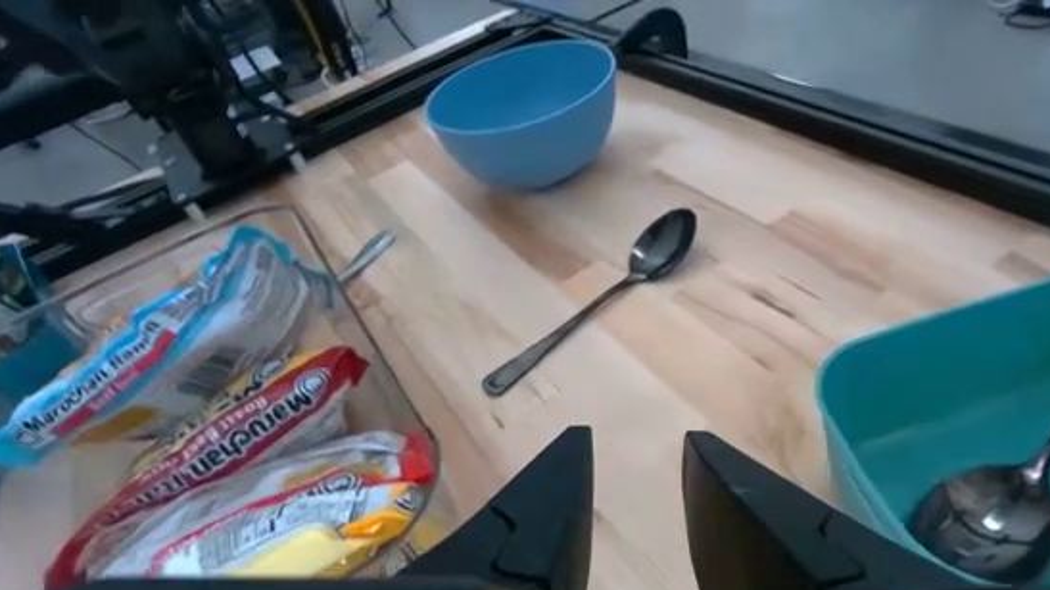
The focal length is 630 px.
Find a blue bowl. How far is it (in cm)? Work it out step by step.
Pixel: (536, 95)
Edge pixels: (427, 114), (613, 114)
Apparent size = 613 - 427 = 186 px
Physical size ~ 14.5 cm
Distance = focal length * physical size / apparent size = 630 * 14.5 / 186 = 49.1 cm
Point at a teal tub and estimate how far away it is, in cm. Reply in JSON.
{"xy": [947, 393], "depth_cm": 26.8}
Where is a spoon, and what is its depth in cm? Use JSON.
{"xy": [665, 241], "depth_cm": 38.8}
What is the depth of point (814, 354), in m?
0.322
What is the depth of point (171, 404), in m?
0.283
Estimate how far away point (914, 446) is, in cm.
27.2
